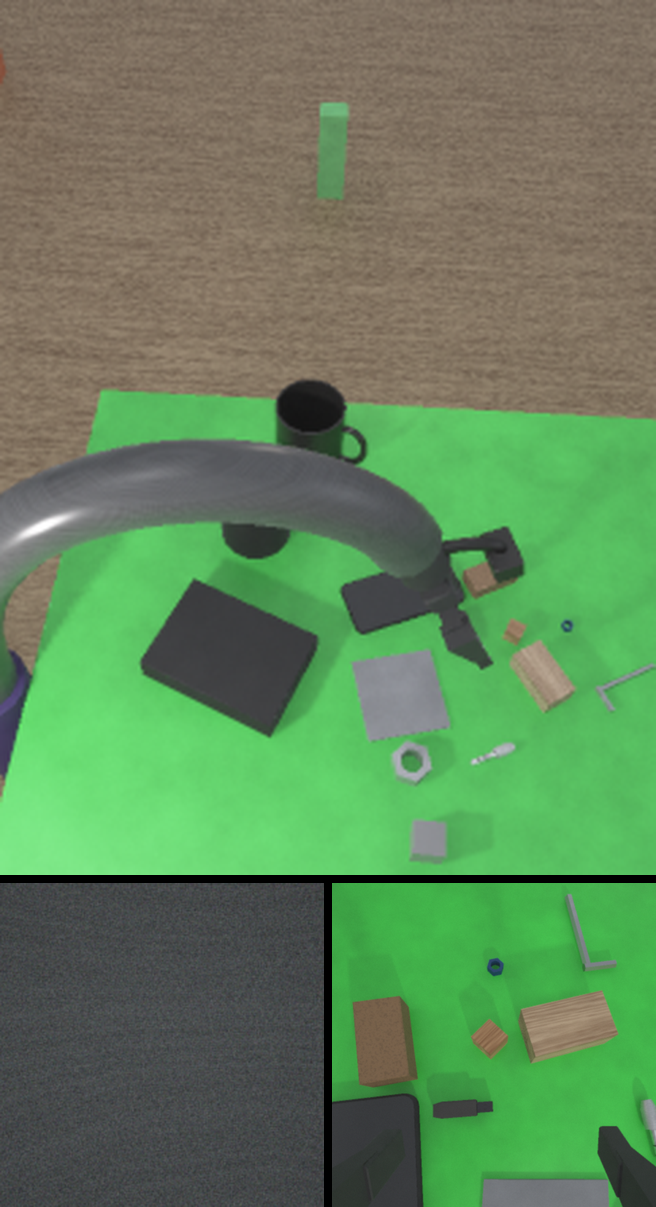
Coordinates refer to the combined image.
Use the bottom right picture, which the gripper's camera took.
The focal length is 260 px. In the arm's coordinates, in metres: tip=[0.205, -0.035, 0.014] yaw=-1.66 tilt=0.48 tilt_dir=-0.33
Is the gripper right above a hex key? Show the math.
Hex key: at (581, 941)
Going straight down, the gripper lands at: (499, 1130)
Error right in the picture ~ 0.074 m
Error up in the picture ~ 0.167 m
Picture right, in the arm's axes = (cos(yaw), sin(yaw)) = (cos(-1.66), sin(-1.66)) = (-0.089, -0.996)
Picture up, in the arm's axes = (-sin(yaw), cos(yaw)) = (0.996, -0.089)
Move = error right * picture right + error up * picture up = 0.074 * (-0.089, -0.996) + 0.167 * (0.996, -0.089) = (0.160, -0.089) m
New position = tip + move = (0.205, -0.035) + (0.160, -0.089) = (0.365, -0.124) m
Length of the move = sqrt(0.160**2 + (-0.089)**2) = 0.183 m
Lined up (within 0.02 m)? 0.183 >= 0.02, so no
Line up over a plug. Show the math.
Plug: at (461, 1109)
Going straight down, the gripper lands at: (499, 1130)
Error right in the picture ~ -0.029 m
Error up in the picture ~ 0.017 m
Picture right, in the arm's axes = (cos(yaw), sin(yaw)) = (cos(-1.66), sin(-1.66)) = (-0.089, -0.996)
Picture up, in the arm's axes = (-sin(yaw), cos(yaw)) = (0.996, -0.089)
Move = error right * picture right + error up * picture up = -0.029 * (-0.089, -0.996) + 0.017 * (0.996, -0.089) = (0.020, 0.027) m
New position = tip + move = (0.205, -0.035) + (0.020, 0.027) = (0.225, -0.008) m
Length of the move = sqrt(0.020**2 + 0.027**2) = 0.034 m
Already lined up (within 0.02 m)? 0.034 >= 0.02, so no
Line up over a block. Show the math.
Block: at (490, 1038)
Going straight down, the gripper lands at: (499, 1130)
Error right in the picture ~ -0.008 m
Error up in the picture ~ 0.068 m
Picture right, in the arm's axes = (cos(yaw), sin(yaw)) = (cos(-1.66), sin(-1.66)) = (-0.089, -0.996)
Picture up, in the arm's axes = (-sin(yaw), cos(yaw)) = (0.996, -0.089)
Move = error right * picture right + error up * picture up = -0.008 * (-0.089, -0.996) + 0.068 * (0.996, -0.089) = (0.068, 0.002) m
New position = tip + move = (0.205, -0.035) + (0.068, 0.002) = (0.273, -0.033) m
Length of the move = sqrt(0.068**2 + 0.002**2) = 0.068 m
Already lined up (within 0.02 m)? 0.068 >= 0.02, so no
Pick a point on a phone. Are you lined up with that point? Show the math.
Phone: at (356, 1131)
Going straight down, the gripper lands at: (499, 1130)
Error right in the picture ~ -0.100 m
Error up in the picture ~ 0.002 m
Picture right, in the arm's axes = (cos(yaw), sin(yaw)) = (cos(-1.66), sin(-1.66)) = (-0.089, -0.996)
Picture up, in the arm's axes = (-sin(yaw), cos(yaw)) = (0.996, -0.089)
Move = error right * picture right + error up * picture up = -0.100 * (-0.089, -0.996) + 0.002 * (0.996, -0.089) = (0.011, 0.099) m
New position = tip + move = (0.205, -0.035) + (0.011, 0.099) = (0.216, 0.064) m
Length of the move = sqrt(0.011**2 + 0.099**2) = 0.100 m
Lined up (within 0.02 m)? 0.100 >= 0.02, so no
